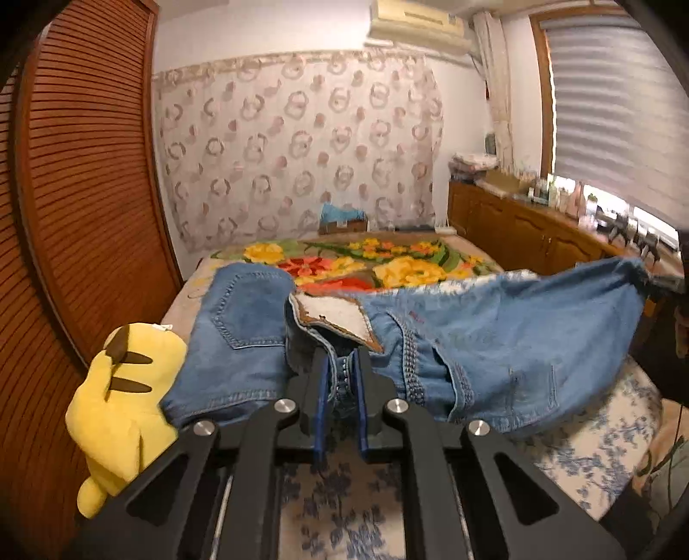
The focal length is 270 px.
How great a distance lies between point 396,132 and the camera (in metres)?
1.811

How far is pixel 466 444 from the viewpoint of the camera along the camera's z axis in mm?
58

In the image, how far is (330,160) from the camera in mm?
1868

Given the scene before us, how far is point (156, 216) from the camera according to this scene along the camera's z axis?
0.905m

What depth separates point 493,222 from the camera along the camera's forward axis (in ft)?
5.502

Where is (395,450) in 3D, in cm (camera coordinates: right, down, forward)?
(1.5, 4.6, 6.3)

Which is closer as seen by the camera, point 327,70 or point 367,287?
point 367,287

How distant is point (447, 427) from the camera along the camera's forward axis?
0.068 meters

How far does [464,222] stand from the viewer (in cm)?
205.3

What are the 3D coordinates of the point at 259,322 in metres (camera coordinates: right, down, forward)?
(-0.103, 0.046, 0.318)

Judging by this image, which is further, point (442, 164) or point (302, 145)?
point (442, 164)

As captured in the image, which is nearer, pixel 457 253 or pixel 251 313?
pixel 251 313

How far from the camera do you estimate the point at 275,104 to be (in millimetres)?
1561

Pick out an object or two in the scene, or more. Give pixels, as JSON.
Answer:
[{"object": "jeans", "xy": [495, 340]}, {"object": "slatted wooden door", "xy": [82, 194]}, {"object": "yellow plush toy", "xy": [116, 405]}, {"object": "blue-flowered sheet", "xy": [581, 448]}]

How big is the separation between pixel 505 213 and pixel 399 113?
1118 mm

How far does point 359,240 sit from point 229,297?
1133 mm

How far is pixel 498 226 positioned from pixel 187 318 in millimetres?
1931

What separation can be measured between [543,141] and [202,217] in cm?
273.4
